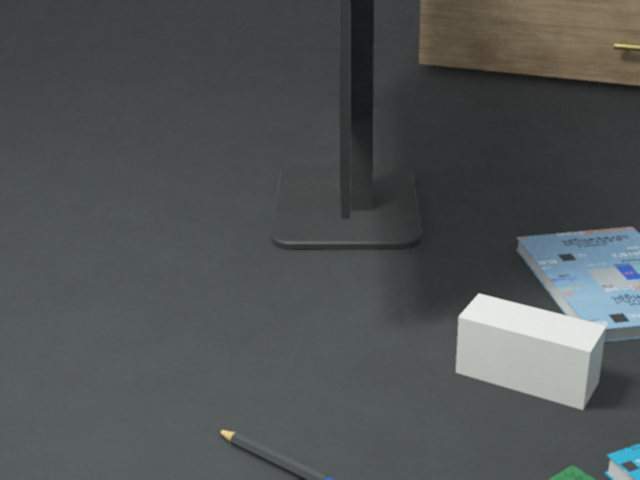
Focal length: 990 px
the block at (x=530, y=350) depth: 82.0 cm.
lens-to-point (x=569, y=384) distance: 81.4 cm.
point (x=536, y=301) range from camera: 97.7 cm.
estimated depth of point (x=87, y=251): 109.2 cm.
point (x=421, y=145) depth value: 136.5 cm.
farther one between point (x=486, y=278) and point (x=373, y=396): Point (x=486, y=278).
camera range to point (x=517, y=347): 82.6 cm.
the block at (x=530, y=350) distance from point (x=517, y=347): 1.1 cm.
